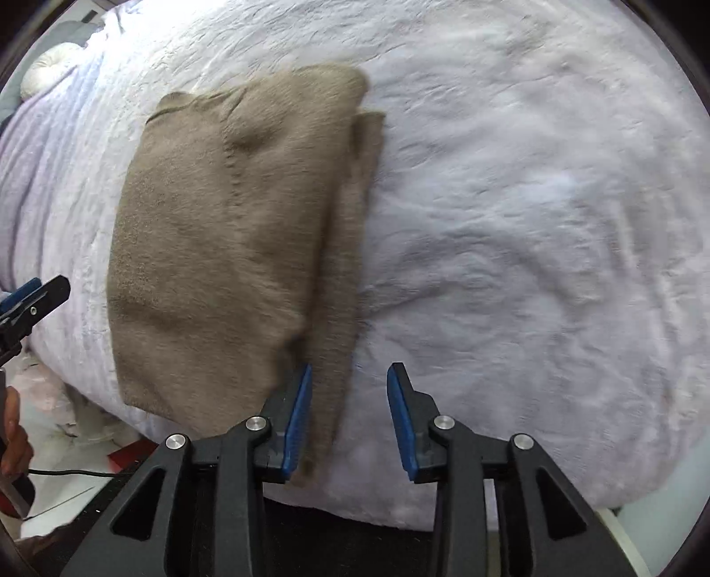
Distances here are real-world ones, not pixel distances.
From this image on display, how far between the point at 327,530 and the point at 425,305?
0.728ft

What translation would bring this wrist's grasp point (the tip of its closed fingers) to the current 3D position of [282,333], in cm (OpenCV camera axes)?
(-3.4, -2.0, 0.0)

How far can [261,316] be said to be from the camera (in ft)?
0.426

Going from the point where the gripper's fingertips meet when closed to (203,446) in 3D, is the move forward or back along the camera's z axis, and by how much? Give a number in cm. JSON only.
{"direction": "back", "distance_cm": 6.1}

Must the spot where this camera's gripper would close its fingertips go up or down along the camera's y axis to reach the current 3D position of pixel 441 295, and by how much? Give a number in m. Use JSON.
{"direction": "up", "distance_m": 0.039}

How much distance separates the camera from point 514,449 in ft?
0.200

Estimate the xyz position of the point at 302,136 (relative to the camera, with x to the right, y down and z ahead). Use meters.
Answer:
(-0.025, -0.086, 0.123)

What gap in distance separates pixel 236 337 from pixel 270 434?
75mm

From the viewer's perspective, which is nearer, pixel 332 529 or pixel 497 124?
pixel 497 124

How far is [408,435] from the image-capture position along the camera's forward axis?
0.075 metres

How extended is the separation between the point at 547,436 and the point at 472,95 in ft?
0.762

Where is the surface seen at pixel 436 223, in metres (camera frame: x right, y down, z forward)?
(0.048, -0.042, 0.143)

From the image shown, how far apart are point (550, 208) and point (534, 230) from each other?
2.0 cm

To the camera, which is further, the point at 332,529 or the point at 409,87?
the point at 332,529

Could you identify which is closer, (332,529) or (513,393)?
(513,393)

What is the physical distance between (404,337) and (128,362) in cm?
19.3

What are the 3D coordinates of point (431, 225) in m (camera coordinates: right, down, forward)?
(0.045, -0.042, 0.144)

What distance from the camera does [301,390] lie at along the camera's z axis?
0.096m

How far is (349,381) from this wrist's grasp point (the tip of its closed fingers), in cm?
3.1

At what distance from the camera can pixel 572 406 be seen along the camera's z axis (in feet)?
0.394

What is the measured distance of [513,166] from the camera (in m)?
0.130

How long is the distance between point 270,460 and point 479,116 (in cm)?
20.9

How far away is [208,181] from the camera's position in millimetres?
140

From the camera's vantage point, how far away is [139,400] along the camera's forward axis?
0.489ft

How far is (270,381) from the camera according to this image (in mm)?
134
